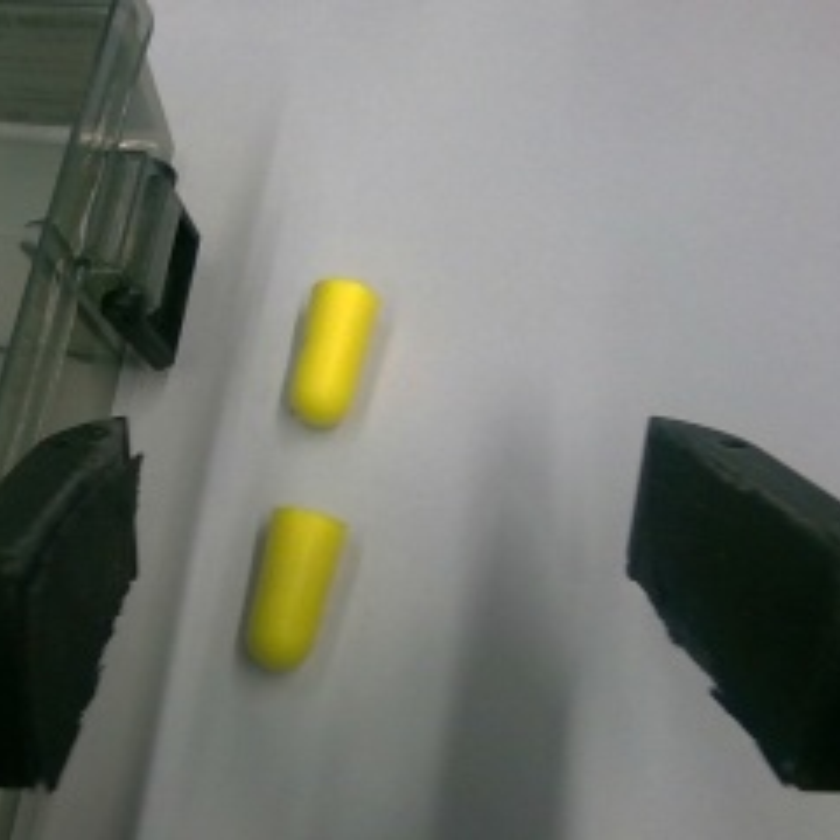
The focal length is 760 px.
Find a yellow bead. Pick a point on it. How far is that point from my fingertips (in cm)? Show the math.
Where the fingertips would meet: pixel (383, 470), depth ≈ 11.4 cm
Yellow bead: pixel (306, 533), depth ≈ 11.9 cm
Ahead = object depth - fingertip depth = 11.9 - 11.4 = 0.5 cm
Right of the fingertips ≈ -1.2 cm
Down from the fingertips ≈ 1.0 cm
Straight-line distance = √(ahead² + right² + down²) = √(0.5² + (-1.2)² + 1.0²) = 1.6 cm
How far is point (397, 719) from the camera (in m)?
0.122
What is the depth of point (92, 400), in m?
0.126
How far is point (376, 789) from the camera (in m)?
0.119
